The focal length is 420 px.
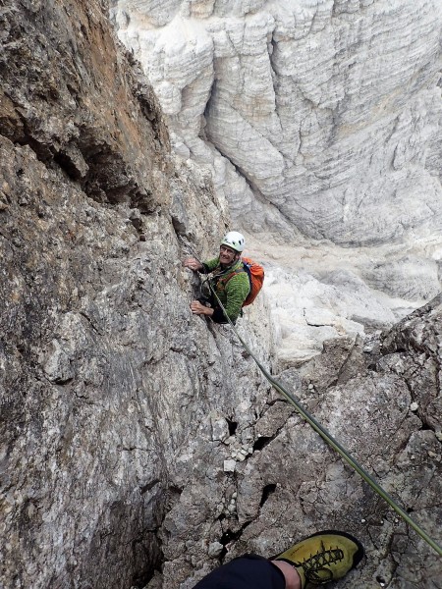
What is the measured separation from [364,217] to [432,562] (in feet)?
76.4

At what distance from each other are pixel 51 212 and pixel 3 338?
1.31m

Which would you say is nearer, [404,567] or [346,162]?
[404,567]

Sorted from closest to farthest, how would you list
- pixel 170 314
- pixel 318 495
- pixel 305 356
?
pixel 318 495
pixel 170 314
pixel 305 356

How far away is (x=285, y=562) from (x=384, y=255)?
22949mm

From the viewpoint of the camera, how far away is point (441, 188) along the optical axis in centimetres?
2588

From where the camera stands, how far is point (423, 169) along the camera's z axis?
83.5 ft

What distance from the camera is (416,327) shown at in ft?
15.1

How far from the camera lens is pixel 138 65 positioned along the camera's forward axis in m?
6.38

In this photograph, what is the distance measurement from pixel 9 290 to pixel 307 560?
3.01 meters

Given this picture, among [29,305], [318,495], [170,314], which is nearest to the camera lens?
[29,305]

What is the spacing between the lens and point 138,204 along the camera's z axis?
557cm

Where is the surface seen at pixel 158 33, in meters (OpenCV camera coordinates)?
(-2.76, -11.53, 18.45)

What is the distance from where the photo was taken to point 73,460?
121 inches

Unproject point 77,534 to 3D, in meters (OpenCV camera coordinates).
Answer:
(-1.03, 1.72, 2.99)

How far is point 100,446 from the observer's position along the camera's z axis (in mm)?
3338

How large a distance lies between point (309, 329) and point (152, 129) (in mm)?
8111

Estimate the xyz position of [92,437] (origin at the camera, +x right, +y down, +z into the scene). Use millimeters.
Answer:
(-1013, 1129, 3297)

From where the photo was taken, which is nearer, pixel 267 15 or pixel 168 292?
pixel 168 292

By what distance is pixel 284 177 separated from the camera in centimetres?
2308

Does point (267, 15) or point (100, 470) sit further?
point (267, 15)

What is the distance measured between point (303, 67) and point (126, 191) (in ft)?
58.4

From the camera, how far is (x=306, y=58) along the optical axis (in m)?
19.3
